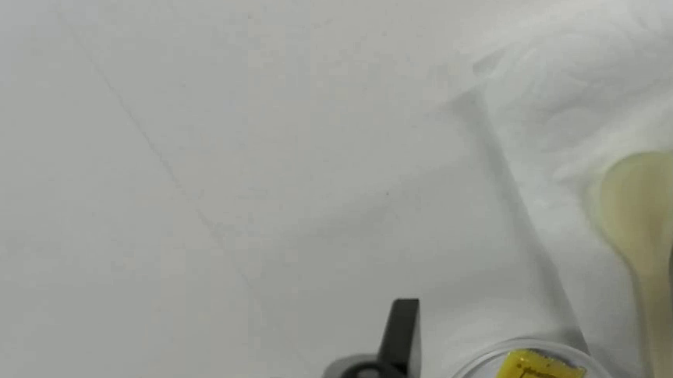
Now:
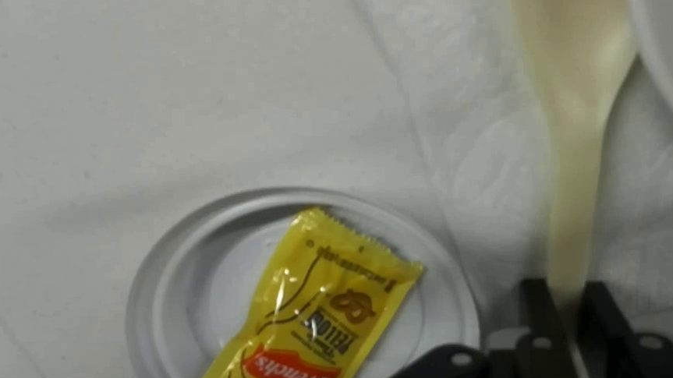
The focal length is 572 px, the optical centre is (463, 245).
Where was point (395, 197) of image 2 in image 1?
[564, 334]
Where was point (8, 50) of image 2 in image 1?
[362, 294]
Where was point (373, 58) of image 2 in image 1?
[546, 268]
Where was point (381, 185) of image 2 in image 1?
[555, 329]
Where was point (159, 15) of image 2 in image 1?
[436, 266]
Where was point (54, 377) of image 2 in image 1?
out of view
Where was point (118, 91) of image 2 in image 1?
hidden
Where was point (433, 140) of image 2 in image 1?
[583, 302]
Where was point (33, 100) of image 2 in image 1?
[372, 315]
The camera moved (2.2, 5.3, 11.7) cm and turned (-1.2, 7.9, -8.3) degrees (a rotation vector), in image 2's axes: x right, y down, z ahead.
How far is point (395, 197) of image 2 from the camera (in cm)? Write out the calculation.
Match in image 1: (564, 334)
Lens distortion: small
With the camera's turn undone = (564, 334) rotated by (1.2, -7.9, 8.3) degrees = (471, 328)
Disparity in y = 328 - 197 = 131 px
Pixels from centre = 328 - 245 = 83 px
Depth = (focal length * move down - pixels from centre * move ahead) / disparity = (572 * 5.3 - 83 * 11.7) / 131 = (3031.6 - 971.1) / 131 = 2060.5 / 131 = 15.7 cm
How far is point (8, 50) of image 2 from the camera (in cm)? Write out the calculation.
Match in image 1: (362, 294)
Lens distortion: small
With the camera's turn undone = (362, 294) rotated by (1.2, -7.9, 8.3) degrees = (273, 262)
Disparity in x = 273 - 8 = 265 px
Pixels from centre = 273 - 463 = -190 px
Depth = (focal length * move right - pixels from centre * move ahead) / disparity = (572 * 2.2 - (-190) * 11.7) / 265 = (1258.4 - (-2223)) / 265 = 3481.4 / 265 = 13.1 cm
